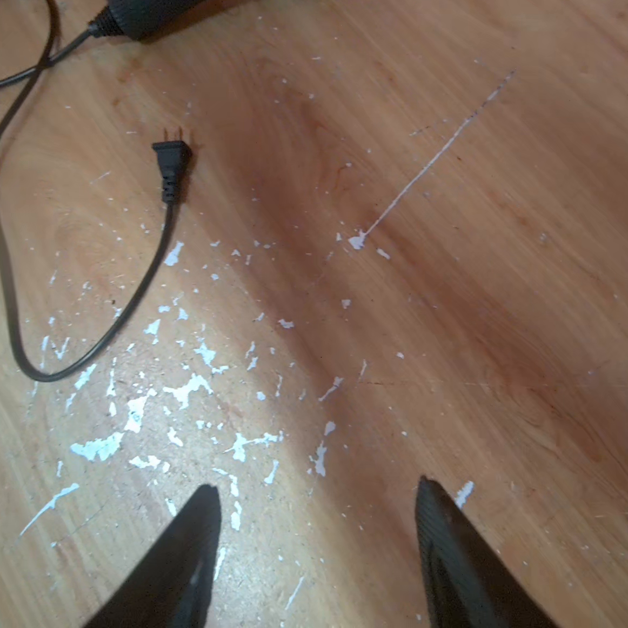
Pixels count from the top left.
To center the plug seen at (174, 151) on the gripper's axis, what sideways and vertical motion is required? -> 115 millimetres to the left and 55 millimetres up.
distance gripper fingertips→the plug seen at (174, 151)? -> 266 millimetres.
